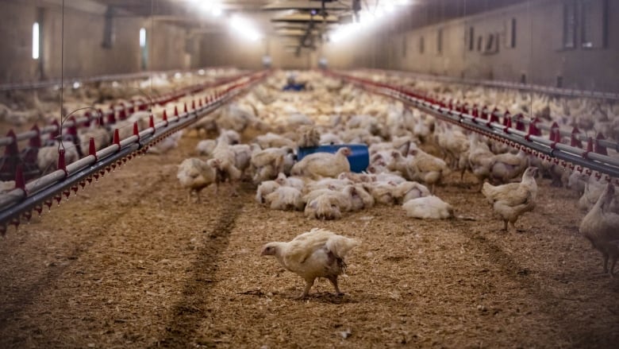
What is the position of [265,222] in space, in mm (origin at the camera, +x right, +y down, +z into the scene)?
(-478, 526, 7742)

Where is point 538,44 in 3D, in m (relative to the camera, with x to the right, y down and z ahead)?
(6.40, -3.62, 19.94)

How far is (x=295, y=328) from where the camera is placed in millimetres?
4543

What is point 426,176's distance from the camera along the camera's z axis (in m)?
9.08

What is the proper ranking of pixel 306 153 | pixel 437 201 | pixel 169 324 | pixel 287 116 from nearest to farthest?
pixel 169 324, pixel 437 201, pixel 306 153, pixel 287 116

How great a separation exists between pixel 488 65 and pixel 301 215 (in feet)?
64.1

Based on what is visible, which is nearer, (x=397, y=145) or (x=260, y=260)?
(x=260, y=260)

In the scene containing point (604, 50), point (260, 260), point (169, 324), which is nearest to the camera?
point (169, 324)

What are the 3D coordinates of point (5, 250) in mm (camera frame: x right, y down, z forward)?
(-2719, 682, 6387)

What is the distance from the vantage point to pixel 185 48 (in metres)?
53.0

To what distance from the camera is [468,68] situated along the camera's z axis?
2877 centimetres

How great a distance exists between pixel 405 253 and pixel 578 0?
488 inches

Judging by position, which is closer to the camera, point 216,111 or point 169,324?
point 169,324

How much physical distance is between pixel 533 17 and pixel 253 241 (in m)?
15.8

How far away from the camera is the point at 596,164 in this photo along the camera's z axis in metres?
5.24

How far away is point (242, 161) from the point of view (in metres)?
10.2

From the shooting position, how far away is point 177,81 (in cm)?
3231

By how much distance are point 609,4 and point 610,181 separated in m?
10.4

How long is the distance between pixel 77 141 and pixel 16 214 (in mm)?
8056

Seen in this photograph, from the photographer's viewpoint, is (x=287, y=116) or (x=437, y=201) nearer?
(x=437, y=201)

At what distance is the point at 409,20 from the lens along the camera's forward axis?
3206 centimetres

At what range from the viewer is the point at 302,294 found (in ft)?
17.0

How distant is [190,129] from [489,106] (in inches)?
262
